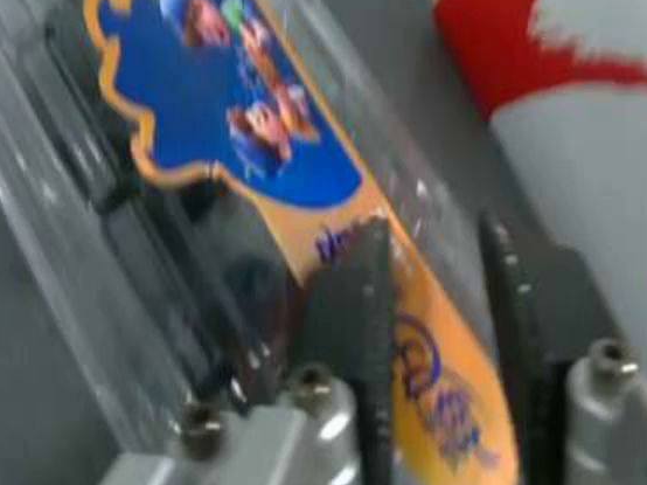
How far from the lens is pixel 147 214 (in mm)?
132

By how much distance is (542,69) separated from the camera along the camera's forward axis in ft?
0.933

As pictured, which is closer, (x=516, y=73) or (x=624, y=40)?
(x=624, y=40)

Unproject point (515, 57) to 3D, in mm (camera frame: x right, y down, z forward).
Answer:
(105, -75, 298)

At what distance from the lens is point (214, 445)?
3.36 inches

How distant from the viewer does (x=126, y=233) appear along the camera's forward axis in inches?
5.19

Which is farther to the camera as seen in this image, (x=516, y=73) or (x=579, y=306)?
(x=516, y=73)

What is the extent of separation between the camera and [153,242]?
0.131 metres

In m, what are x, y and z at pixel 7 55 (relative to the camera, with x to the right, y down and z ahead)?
(-0.075, -0.034, 0.144)

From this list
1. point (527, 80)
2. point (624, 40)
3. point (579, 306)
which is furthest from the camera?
point (527, 80)

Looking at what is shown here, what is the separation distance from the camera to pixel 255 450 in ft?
0.256

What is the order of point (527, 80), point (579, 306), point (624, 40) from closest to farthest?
point (579, 306) < point (624, 40) < point (527, 80)

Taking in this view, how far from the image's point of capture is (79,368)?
0.399 ft

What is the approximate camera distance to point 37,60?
0.467 feet

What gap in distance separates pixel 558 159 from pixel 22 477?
0.253 meters

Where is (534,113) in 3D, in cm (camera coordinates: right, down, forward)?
(11.2, -5.1, 29.1)

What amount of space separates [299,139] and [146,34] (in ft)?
0.136

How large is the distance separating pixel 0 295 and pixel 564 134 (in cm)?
24.7

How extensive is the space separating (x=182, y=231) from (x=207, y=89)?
0.088 feet

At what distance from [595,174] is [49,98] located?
0.232m

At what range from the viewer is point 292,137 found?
0.138 meters

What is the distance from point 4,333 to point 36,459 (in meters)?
0.021
